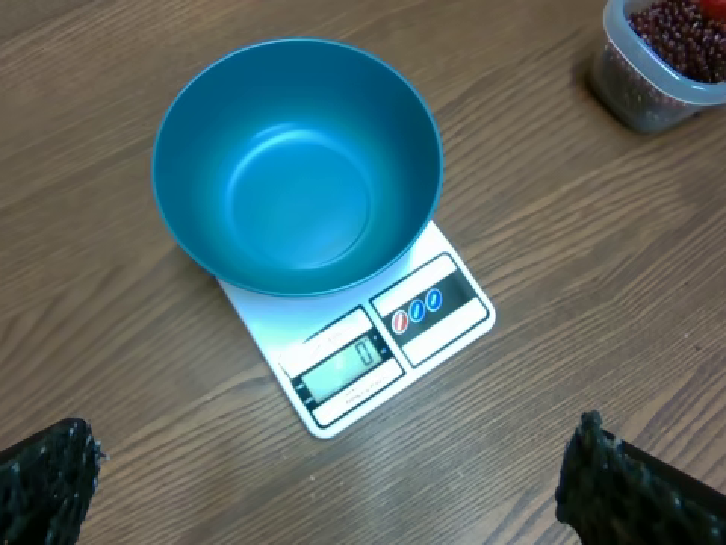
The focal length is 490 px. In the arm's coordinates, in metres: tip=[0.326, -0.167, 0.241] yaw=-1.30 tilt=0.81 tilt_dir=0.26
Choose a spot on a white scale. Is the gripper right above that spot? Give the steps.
White scale: pixel (353, 342)
Going straight down, the gripper lands at: (328, 452)
Offset right in the picture ≈ 0.015 m
Offset up in the picture ≈ 0.069 m
Picture right, in the arm's axes = (cos(yaw), sin(yaw)) = (cos(-1.30), sin(-1.30)) = (0.267, -0.964)
Picture up, in the arm's axes = (-sin(yaw), cos(yaw)) = (0.964, 0.267)
Move = offset right × picture right + offset up × picture up = 0.015 × (0.267, -0.964) + 0.069 × (0.964, 0.267) = (0.071, 0.004) m
Target = tip + move = (0.326, -0.167) + (0.071, 0.004) = (0.397, -0.163) m
Length of the move = √(0.071² + 0.004²) = 0.071 m
Lined up (within 0.02 m)? 0.071 ≥ 0.02, so no
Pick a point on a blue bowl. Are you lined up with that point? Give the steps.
Blue bowl: pixel (298, 149)
Going straight down, the gripper lands at: (328, 452)
Offset right in the picture ≈ -0.025 m
Offset up in the picture ≈ 0.205 m
Picture right, in the arm's axes = (cos(yaw), sin(yaw)) = (cos(-1.30), sin(-1.30)) = (0.267, -0.964)
Picture up, in the arm's axes = (-sin(yaw), cos(yaw)) = (0.964, 0.267)
Move = offset right × picture right + offset up × picture up = -0.025 × (0.267, -0.964) + 0.205 × (0.964, 0.267) = (0.191, 0.079) m
Target = tip + move = (0.326, -0.167) + (0.191, 0.079) = (0.517, -0.088) m
Length of the move = √(0.191² + 0.079²) = 0.207 m
Lined up (within 0.02 m)? 0.207 ≥ 0.02, so no
